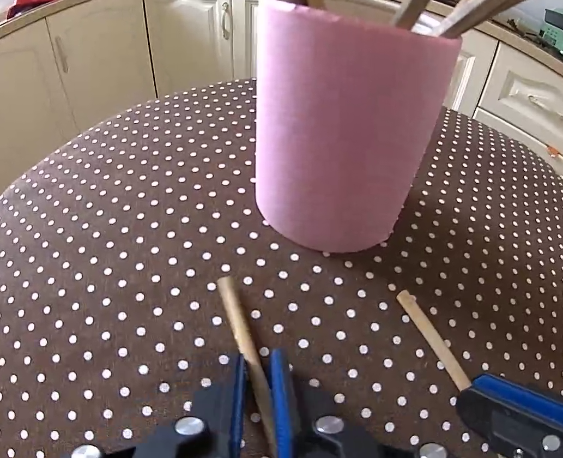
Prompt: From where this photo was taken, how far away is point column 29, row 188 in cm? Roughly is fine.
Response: The depth is 19 centimeters.

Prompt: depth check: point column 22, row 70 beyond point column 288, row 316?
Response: Yes

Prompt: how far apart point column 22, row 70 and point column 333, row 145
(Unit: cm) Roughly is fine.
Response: Just about 110 centimeters.

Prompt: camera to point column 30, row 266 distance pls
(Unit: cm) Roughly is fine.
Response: 15 centimeters, roughly.

